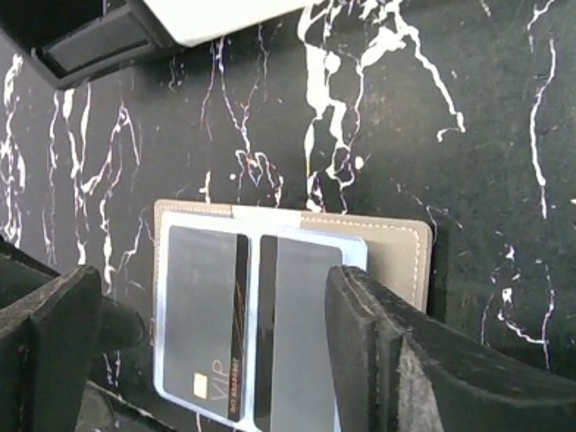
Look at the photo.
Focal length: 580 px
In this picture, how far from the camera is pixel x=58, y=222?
Close to 39.7 centimeters.
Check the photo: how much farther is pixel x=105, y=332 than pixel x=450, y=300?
5.2 centimeters farther.
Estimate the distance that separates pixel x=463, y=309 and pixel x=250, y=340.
Around 9.3 centimeters, point to point.
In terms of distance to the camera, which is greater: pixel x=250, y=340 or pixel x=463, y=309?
Pixel x=250, y=340 is deeper.
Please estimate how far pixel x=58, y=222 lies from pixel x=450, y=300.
The distance is about 29.2 centimeters.
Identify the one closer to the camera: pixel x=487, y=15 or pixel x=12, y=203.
Pixel x=487, y=15.
